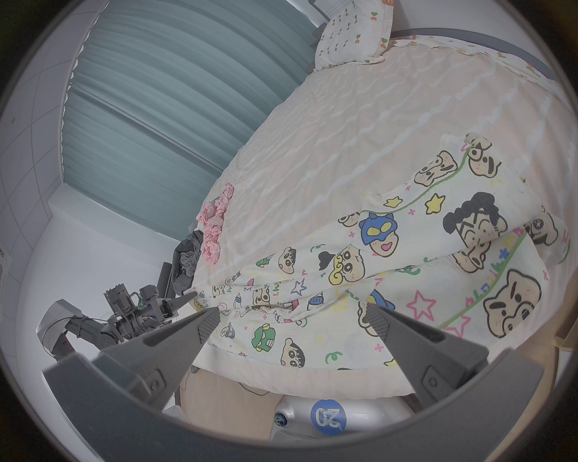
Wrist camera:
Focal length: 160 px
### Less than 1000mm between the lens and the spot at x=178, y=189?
no

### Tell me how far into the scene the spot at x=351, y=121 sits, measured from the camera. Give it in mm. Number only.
285

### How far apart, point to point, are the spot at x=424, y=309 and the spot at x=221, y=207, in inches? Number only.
29.7

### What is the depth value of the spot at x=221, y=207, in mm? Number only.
689

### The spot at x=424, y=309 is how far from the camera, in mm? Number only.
93

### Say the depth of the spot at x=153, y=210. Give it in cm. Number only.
176.9

